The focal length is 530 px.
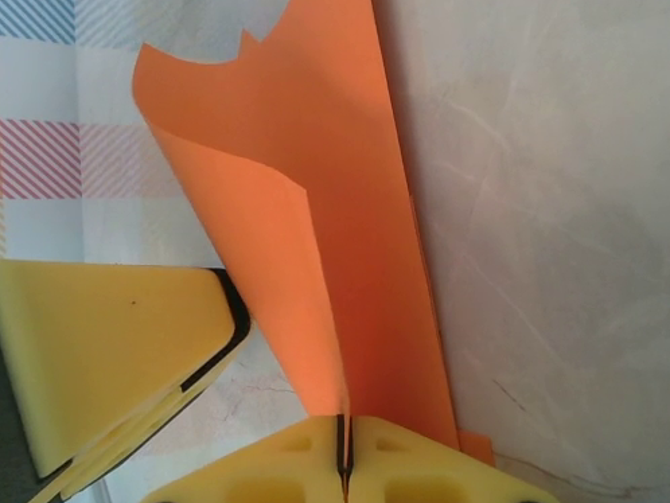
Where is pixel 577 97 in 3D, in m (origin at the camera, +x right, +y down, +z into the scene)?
(0.030, -0.019, 0.064)

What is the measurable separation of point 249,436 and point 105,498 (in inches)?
18.04

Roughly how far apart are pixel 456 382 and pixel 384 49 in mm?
60

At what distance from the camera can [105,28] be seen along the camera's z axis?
0.364 metres

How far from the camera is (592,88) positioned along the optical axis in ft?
0.204

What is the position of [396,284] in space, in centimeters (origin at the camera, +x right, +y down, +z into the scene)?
(1.0, 0.5, 8.9)

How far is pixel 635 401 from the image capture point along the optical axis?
0.060m

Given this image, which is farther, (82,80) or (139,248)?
(82,80)

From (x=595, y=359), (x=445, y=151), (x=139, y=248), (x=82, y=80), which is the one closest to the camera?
(x=595, y=359)

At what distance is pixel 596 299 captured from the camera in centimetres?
6.3

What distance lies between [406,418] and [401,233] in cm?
3.1

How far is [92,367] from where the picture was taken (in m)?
0.086

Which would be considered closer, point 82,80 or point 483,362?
point 483,362

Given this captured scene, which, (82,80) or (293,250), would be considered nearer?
(293,250)

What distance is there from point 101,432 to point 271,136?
6.3 centimetres

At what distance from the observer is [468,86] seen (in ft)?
0.259

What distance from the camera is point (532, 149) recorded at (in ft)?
0.230

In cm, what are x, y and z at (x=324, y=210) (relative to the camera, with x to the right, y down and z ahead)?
(-0.2, -0.7, 9.4)

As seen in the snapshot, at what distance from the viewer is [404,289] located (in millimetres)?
88

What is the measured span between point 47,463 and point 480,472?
6.4cm

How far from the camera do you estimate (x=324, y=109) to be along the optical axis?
3.93 inches

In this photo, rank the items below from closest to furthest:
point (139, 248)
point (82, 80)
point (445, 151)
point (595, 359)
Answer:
point (595, 359)
point (445, 151)
point (139, 248)
point (82, 80)

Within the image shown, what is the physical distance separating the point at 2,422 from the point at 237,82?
87mm
